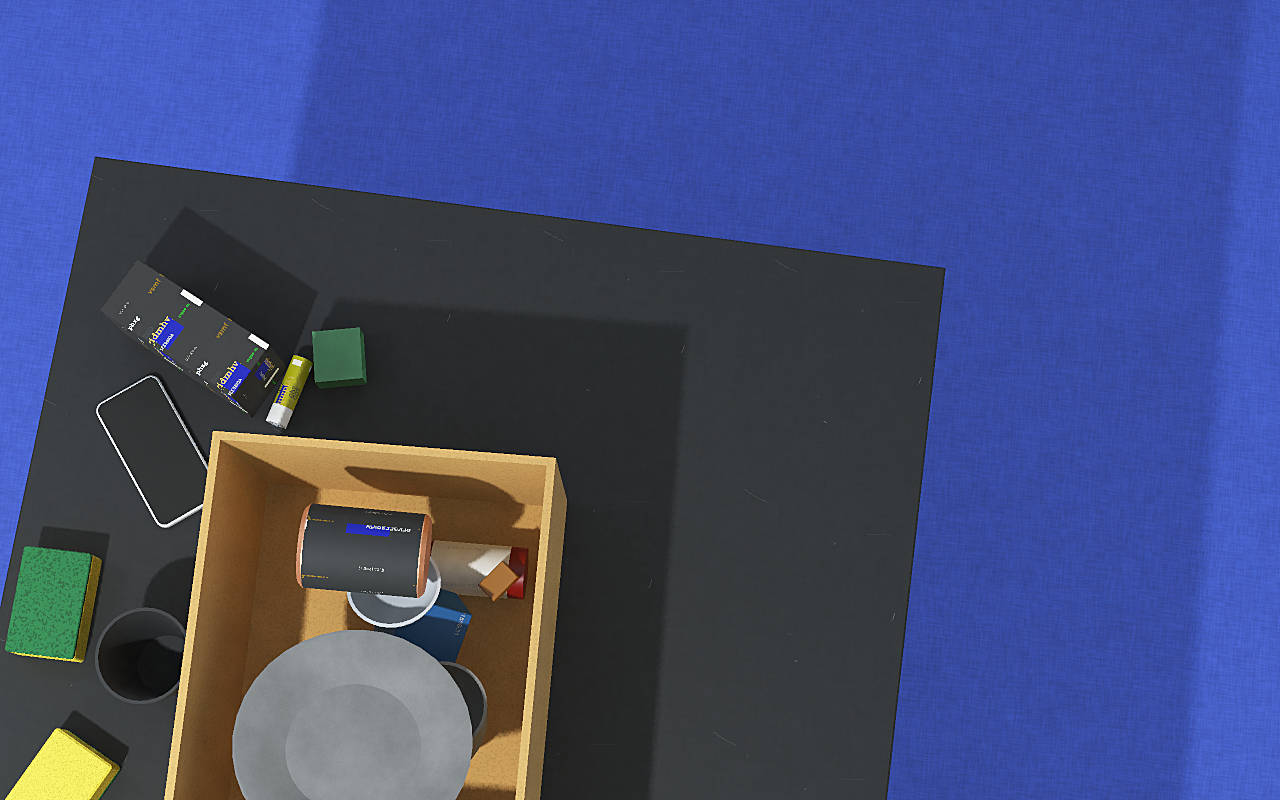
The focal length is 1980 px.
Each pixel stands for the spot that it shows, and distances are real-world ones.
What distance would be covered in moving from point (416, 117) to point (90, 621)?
3.919 ft

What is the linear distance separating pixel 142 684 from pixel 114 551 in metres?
0.135

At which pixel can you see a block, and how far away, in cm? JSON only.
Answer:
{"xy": [499, 581], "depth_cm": 184.6}

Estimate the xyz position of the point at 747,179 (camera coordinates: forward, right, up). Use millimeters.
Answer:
(2875, 156, 320)

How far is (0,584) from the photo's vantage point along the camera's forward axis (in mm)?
2755

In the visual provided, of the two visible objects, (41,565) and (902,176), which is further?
(902,176)

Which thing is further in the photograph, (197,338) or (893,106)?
(893,106)

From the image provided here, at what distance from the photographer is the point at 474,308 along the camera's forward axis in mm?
1973

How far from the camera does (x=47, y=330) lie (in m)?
2.835

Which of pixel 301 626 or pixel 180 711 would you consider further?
pixel 301 626

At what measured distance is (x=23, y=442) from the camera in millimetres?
2799

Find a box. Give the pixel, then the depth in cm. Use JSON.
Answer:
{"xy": [195, 338], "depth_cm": 186.9}

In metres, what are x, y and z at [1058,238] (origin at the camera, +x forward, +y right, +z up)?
(2.851, 0.603, 0.233)

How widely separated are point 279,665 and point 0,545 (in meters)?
1.195

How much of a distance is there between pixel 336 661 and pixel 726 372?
1.598 ft

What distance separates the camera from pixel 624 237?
6.522ft

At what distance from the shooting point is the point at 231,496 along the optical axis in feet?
5.843

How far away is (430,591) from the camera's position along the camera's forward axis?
1772mm

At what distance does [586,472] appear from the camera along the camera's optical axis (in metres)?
1.936
